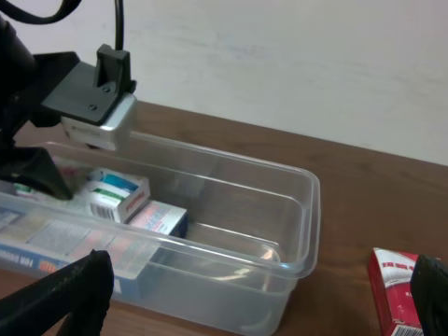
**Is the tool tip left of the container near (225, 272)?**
no

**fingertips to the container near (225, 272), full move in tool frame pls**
26 mm left, then 84 mm down, then 90 mm forward

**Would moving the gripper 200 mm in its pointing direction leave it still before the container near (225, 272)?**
no

